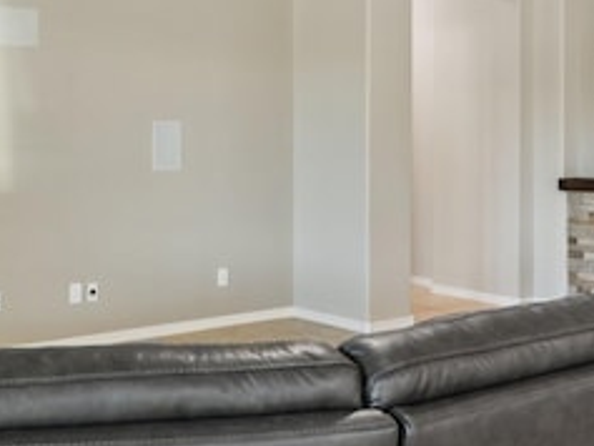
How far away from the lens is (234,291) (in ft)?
21.3

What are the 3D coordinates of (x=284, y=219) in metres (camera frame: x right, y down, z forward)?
(-0.10, -0.04, 6.74)

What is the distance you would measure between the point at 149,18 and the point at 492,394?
465 cm

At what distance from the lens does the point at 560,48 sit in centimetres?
713

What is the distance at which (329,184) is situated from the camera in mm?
6510

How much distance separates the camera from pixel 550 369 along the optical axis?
1851mm

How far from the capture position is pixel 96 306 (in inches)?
229

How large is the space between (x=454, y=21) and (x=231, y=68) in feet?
7.21

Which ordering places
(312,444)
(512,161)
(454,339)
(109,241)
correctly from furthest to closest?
(512,161)
(109,241)
(454,339)
(312,444)

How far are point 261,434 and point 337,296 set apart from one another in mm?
5111

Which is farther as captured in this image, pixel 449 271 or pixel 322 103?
pixel 449 271

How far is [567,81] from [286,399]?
6165mm

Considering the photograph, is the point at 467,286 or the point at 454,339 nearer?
the point at 454,339

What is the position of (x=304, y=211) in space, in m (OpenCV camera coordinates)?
(0.05, -0.09, 6.71)

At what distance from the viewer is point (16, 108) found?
5.35 m

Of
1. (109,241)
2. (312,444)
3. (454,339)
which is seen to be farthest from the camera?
(109,241)

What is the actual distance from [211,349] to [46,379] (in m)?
0.29

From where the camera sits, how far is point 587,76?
7.13 metres

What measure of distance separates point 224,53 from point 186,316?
1.79 metres

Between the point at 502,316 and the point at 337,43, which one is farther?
the point at 337,43

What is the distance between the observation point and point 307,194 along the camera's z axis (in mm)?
6679

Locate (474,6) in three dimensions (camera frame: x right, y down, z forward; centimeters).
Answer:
(141, -173, 737)

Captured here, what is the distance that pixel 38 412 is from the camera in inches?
54.5
